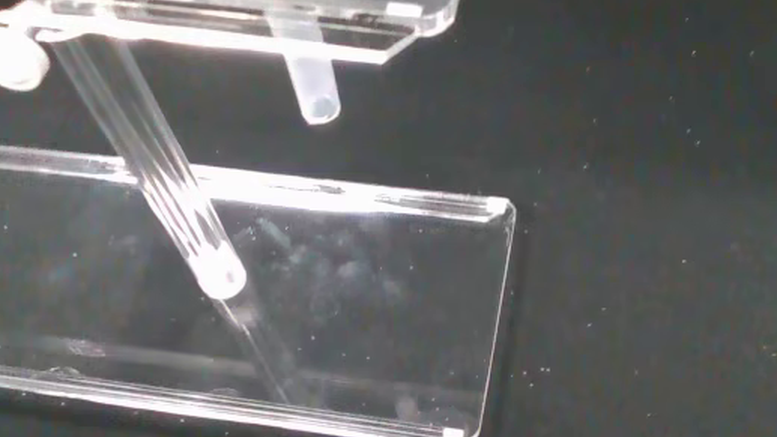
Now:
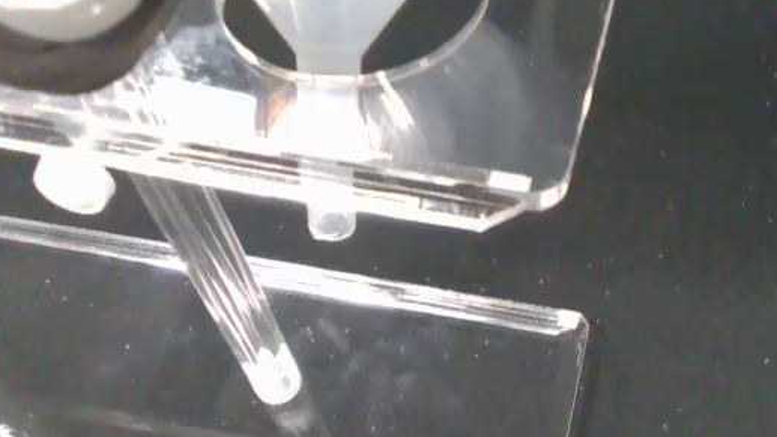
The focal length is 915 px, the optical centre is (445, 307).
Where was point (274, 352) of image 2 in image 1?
[216, 246]
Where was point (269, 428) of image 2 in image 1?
[217, 325]
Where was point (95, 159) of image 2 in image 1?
[24, 20]
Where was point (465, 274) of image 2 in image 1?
[397, 170]
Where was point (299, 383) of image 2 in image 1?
[244, 279]
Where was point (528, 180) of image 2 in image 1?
[419, 9]
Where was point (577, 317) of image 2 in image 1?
[505, 203]
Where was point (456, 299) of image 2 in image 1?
[389, 194]
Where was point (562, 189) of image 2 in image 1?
[450, 17]
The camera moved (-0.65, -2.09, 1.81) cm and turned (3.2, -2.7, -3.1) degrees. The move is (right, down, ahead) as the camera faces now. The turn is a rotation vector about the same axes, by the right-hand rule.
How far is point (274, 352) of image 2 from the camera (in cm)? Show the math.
Same point in image 1: (216, 246)
Lens distortion: small
With the camera's turn undone = (216, 246) rotated by (-3.2, 2.7, 3.1) degrees = (264, 287)
Parallax in y = 287 − 352 = -65 px
Pixels from centre = 287 − 307 = -20 px
Depth = (focal length × move down − pixels from centre × move ahead) ÷ parallax = (915 × (-2.09) − (-20) × 1.81) ÷ (-65) = (-1912.35 − (-36.2)) ÷ (-65) = -1876.15 ÷ (-65) = 28.9 cm
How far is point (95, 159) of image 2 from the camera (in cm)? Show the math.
Same point in image 1: (24, 20)
Lens distortion: small
With the camera's turn undone = (24, 20) rotated by (-3.2, 2.7, 3.1) degrees = (95, 60)
Parallax in y = 60 − 159 = -99 px
Pixels from centre = 60 − 307 = -247 px
Depth = (focal length × move down − pixels from centre × move ahead) ÷ parallax = (915 × (-2.09) − (-247) × 1.81) ÷ (-99) = (-1912.35 − (-447.07)) ÷ (-99) = -1465.28 ÷ (-99) = 14.8 cm
